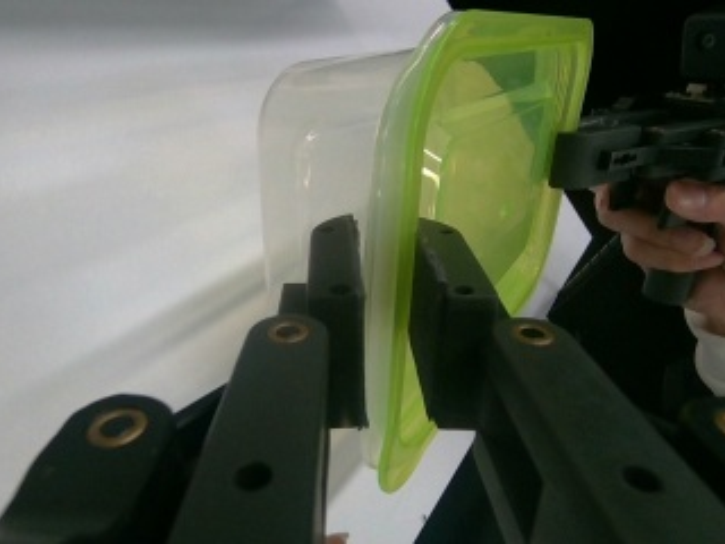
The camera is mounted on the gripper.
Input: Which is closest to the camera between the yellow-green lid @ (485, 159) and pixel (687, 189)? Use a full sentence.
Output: Looking at the yellow-green lid @ (485, 159) and pixel (687, 189), what sits nearer the lens is the yellow-green lid @ (485, 159).
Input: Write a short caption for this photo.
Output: A gripper holding the rim of a clear plastic container with a bright green lid.
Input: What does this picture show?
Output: A black gripper grasps the edge of a clear plastic container with a green lid, while a hand on the right holds another black device against the lid.
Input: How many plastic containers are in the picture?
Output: One container
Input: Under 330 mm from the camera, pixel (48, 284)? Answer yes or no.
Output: Yes
